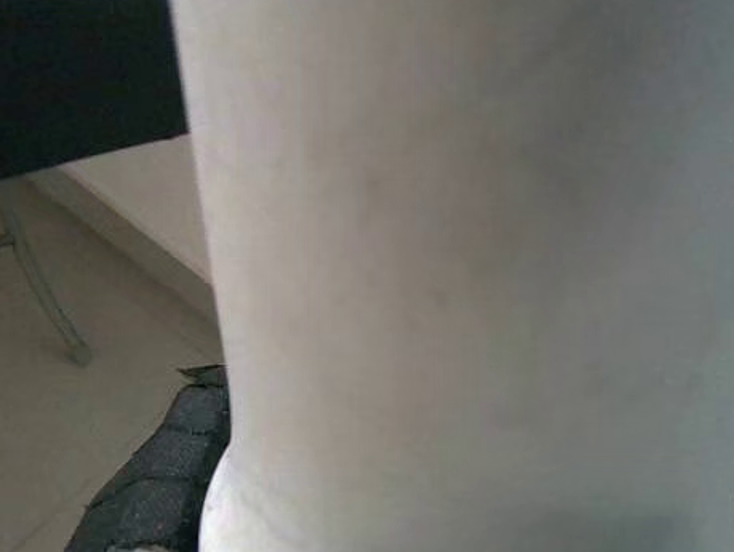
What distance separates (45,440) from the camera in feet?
2.793

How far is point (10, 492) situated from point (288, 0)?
923 mm

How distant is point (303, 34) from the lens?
4.3 centimetres

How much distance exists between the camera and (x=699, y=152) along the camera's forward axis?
44 millimetres

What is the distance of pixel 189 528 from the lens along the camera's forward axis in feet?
0.205

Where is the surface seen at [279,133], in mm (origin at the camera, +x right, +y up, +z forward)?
(-6, 10, 47)

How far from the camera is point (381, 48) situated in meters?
0.042

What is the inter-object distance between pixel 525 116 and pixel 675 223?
0.015 metres

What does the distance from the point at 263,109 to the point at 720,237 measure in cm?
3.6

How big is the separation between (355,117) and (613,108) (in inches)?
0.66

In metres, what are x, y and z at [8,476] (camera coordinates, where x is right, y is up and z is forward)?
(-0.452, -0.253, 0.810)

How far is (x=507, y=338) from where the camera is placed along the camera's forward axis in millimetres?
49

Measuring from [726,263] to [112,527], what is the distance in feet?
0.198

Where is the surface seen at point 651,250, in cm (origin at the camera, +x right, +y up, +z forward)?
(2.1, 0.2, 4.7)

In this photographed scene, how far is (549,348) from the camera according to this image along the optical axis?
49 millimetres

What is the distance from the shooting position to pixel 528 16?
0.040 metres

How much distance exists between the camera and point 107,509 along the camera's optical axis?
0.211 ft
